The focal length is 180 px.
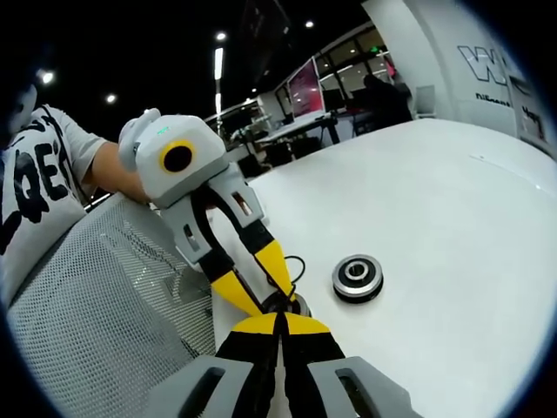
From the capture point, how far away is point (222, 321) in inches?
6.32

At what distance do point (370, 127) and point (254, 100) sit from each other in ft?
10.653

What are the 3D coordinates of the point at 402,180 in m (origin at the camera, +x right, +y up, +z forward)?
(0.203, 0.067, 0.255)

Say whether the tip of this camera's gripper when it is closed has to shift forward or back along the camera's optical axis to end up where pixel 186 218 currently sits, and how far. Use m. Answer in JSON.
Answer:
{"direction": "forward", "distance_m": 0.020}

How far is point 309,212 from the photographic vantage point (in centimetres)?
27.9

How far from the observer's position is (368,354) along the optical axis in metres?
0.092

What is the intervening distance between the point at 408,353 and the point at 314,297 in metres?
0.097

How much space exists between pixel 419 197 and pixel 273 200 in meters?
0.262

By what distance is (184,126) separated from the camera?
0.357 ft

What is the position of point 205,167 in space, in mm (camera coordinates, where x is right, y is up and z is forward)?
(-62, 44, 139)

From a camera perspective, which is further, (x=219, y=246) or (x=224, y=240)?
(x=224, y=240)

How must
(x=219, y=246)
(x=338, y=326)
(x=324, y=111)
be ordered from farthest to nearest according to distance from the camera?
1. (x=324, y=111)
2. (x=219, y=246)
3. (x=338, y=326)

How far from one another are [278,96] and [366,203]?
440.7cm

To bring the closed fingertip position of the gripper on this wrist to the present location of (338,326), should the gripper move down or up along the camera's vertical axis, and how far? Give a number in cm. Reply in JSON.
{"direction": "down", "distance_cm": 2.0}

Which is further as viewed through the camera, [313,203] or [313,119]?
[313,119]

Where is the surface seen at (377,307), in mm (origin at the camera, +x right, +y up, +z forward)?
(76, -69, 120)

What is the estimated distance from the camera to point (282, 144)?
8.661ft

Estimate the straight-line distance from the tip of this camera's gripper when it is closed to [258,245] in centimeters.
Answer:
5.0

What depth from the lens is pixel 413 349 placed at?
0.078 metres

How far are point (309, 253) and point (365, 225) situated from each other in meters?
0.076

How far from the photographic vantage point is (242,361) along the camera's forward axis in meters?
0.051

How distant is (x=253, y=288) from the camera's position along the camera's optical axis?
0.188 meters

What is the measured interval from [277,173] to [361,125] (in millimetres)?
1489

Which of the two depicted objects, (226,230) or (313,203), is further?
(226,230)

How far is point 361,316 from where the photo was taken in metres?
0.120

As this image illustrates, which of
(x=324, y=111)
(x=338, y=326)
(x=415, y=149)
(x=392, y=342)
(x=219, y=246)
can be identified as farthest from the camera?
(x=324, y=111)

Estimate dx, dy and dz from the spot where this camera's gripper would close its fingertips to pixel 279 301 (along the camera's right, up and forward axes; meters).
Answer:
(-0.005, -0.003, 0.012)
